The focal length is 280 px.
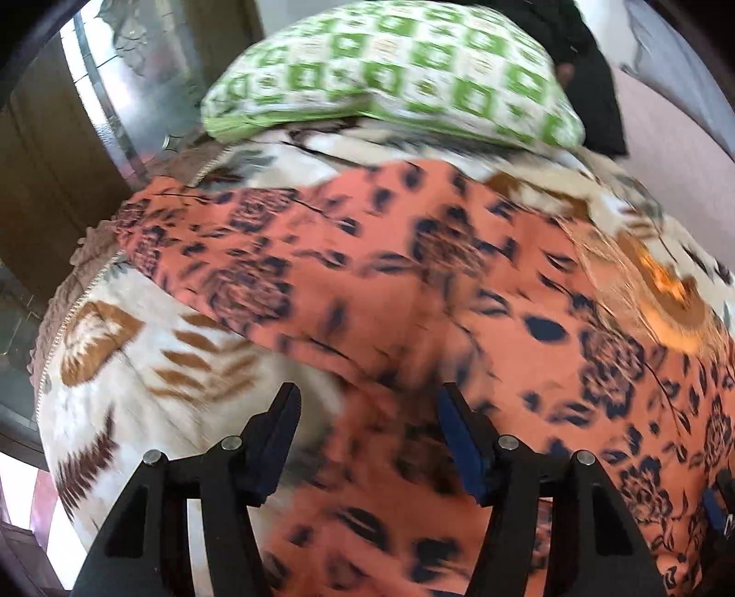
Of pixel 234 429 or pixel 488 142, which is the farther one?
pixel 488 142

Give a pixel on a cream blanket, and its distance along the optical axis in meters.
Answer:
(152,363), 0.173 meters

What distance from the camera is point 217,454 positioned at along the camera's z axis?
0.215 ft

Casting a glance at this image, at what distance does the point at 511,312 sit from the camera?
16.2cm

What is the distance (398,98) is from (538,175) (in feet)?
0.598

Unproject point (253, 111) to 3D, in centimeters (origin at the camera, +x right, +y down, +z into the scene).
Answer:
(-14.7, -26.7, 27.3)

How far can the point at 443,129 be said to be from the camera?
0.856ft

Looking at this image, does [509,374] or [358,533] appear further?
[509,374]

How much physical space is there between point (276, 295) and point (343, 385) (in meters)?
0.076

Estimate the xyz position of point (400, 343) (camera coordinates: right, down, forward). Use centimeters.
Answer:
(1.8, 1.5, 15.1)

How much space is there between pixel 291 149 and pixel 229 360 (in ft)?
0.892

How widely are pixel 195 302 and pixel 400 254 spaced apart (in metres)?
0.158

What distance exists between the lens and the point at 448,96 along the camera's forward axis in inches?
8.35

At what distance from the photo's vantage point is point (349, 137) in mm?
274

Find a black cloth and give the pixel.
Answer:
(593, 78)

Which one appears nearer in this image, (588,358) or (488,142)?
(588,358)

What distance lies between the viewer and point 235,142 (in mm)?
347

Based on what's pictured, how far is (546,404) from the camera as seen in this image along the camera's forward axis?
0.431ft

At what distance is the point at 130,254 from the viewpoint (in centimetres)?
22.8
